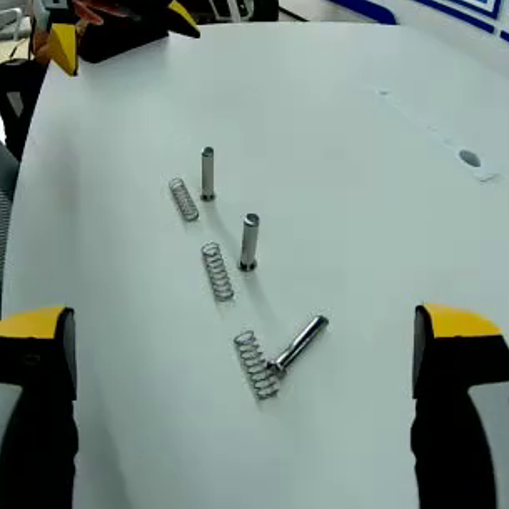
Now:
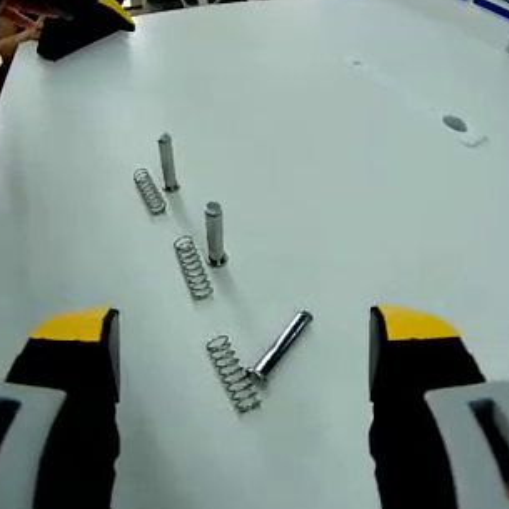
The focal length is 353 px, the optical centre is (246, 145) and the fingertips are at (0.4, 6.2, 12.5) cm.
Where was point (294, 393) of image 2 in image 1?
[309, 385]
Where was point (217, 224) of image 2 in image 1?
[253, 233]
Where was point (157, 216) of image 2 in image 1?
[190, 222]
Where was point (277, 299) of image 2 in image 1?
[298, 303]
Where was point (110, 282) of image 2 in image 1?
[139, 281]
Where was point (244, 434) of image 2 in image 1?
[262, 420]
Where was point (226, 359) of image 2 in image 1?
[250, 352]
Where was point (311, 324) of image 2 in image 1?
[327, 328]
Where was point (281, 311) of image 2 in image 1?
[300, 314]
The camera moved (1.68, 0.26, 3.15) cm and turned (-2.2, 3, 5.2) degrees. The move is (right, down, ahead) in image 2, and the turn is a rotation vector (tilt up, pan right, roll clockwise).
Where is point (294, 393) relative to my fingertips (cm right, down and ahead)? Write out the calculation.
Same point in image 1: (309, 385)
Lens distortion: significant, but it mostly cancels in the depth
Corrected for the turn = (309, 385) rotated by (2.2, -3, -5.2) degrees = (309, 358)
Parallax in y = 358 - 393 = -35 px
Pixels from centre = 358 - 145 = 213 px
Depth = (focal length * move down - pixels from centre * move ahead) / parallax = (353 * 0.26 - 213 * 3.15) / (-35) = (91.78 - 670.95) / (-35) = -579.17 / (-35) = 16.5 cm
Right of the camera: about 2.8 cm
Down from the camera: about 14.2 cm
Offset = (right, down, depth) - fingertips = (2.8, 14.2, 16.5) - (0.4, 6.2, 12.5) = (2.4, 8.0, 4.0) cm
Between the fingers? no
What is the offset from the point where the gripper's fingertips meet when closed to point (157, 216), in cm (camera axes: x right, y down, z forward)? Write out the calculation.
Same point in image 1: (190, 222)
Lens distortion: too large to triangulate
Estimated depth: about 29.3 cm
Right of the camera: about -7.6 cm
Down from the camera: about 6.1 cm
Offset = (right, down, depth) - fingertips = (-7.6, 6.1, 29.3) - (0.4, 6.2, 12.5) = (-8.0, -0.1, 16.8) cm
Between the fingers? no
